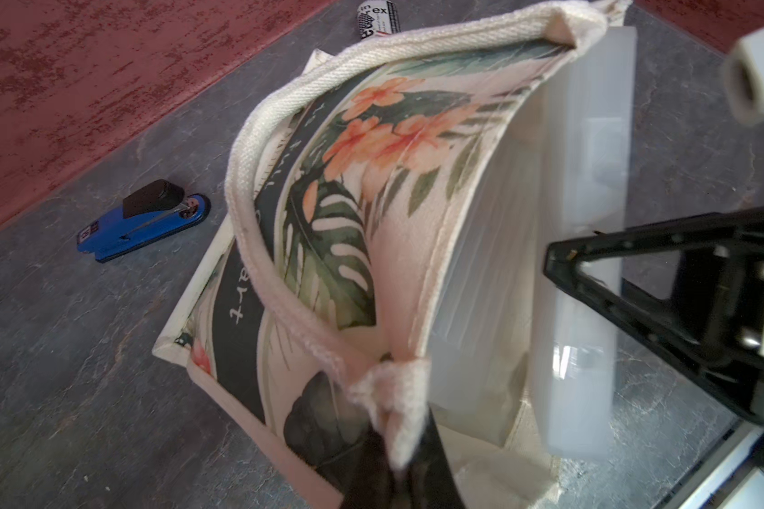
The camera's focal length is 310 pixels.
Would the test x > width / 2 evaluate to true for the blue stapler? no
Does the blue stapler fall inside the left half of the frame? yes
